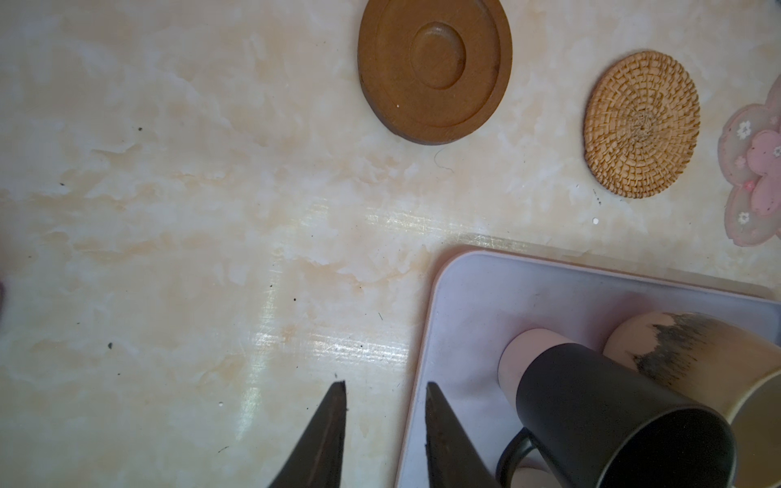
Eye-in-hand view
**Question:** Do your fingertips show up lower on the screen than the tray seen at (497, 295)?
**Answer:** Yes.

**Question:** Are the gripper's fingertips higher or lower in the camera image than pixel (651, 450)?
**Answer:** Higher.

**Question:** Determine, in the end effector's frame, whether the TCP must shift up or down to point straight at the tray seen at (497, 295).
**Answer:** down

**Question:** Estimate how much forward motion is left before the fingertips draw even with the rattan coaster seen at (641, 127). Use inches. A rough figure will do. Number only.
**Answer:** 7

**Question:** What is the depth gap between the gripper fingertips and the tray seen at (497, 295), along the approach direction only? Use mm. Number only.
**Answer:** 120

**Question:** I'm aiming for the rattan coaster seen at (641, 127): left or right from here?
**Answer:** right

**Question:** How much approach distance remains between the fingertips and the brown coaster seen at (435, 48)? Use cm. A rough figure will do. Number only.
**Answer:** 17

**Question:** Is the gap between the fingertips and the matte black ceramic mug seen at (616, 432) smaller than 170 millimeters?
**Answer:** Yes.

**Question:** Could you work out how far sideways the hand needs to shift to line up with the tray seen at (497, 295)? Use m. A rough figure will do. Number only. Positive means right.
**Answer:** 0.10

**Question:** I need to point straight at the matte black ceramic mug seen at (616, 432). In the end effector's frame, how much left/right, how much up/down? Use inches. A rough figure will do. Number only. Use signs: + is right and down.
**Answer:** (5, 2)

